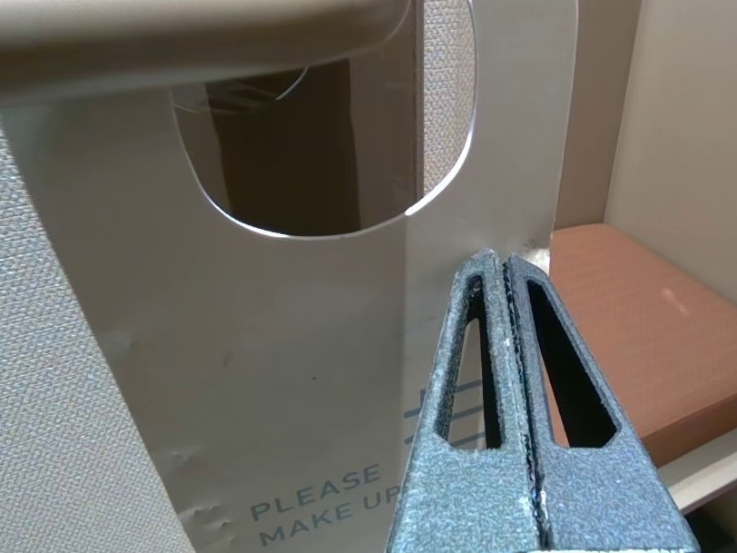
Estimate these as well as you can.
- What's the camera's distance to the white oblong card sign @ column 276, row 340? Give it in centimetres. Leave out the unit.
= 12.4
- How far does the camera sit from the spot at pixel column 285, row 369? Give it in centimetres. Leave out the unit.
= 12.8
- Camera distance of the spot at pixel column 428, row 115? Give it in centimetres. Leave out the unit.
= 15.9
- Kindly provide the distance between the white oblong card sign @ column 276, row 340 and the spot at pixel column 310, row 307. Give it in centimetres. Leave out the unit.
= 1.0
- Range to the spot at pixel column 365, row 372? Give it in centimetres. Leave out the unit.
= 13.6
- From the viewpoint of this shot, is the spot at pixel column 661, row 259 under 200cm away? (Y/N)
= Y
